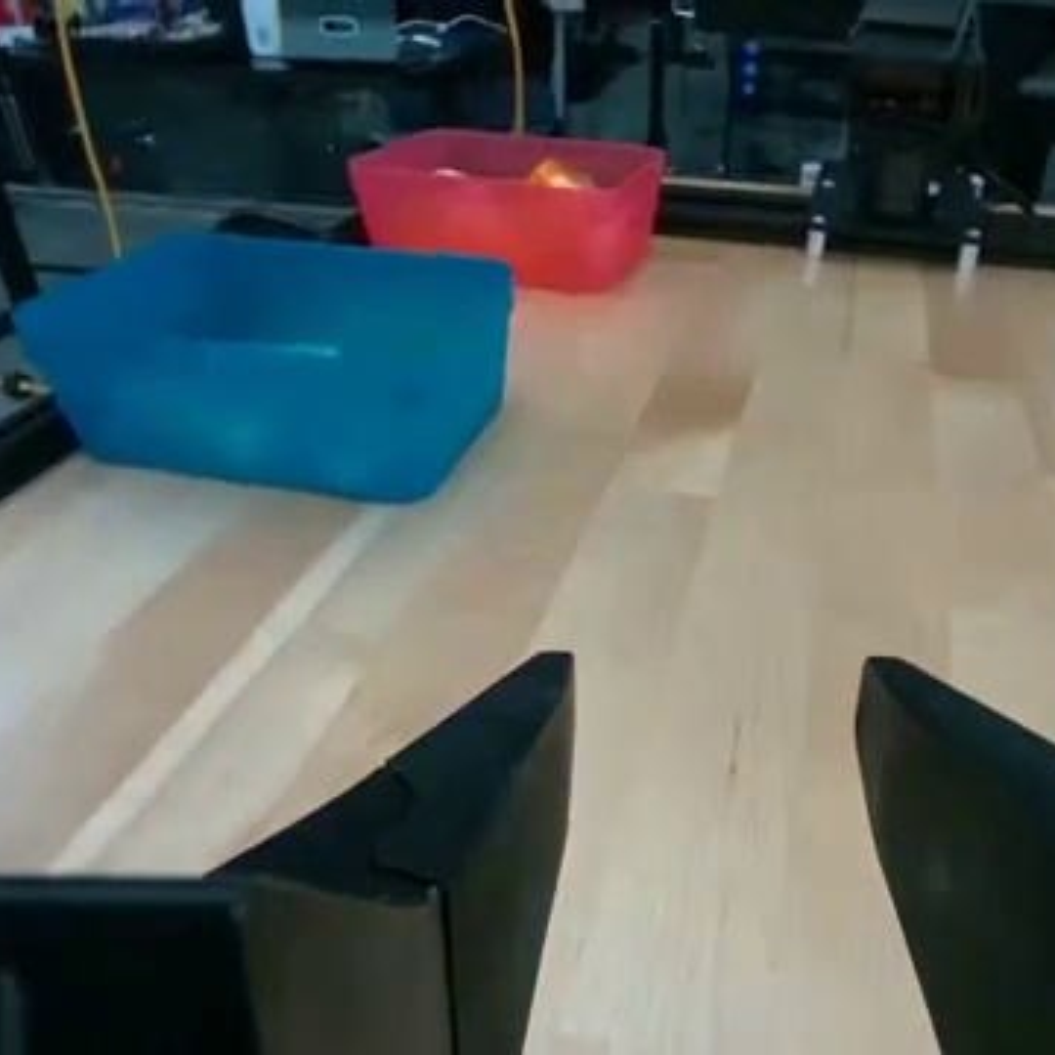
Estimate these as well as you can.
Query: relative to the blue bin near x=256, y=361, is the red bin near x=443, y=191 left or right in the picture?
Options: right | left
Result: right
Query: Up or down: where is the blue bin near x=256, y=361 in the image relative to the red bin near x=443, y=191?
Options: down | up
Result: down
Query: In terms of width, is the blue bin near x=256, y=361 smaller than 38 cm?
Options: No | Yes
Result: Yes
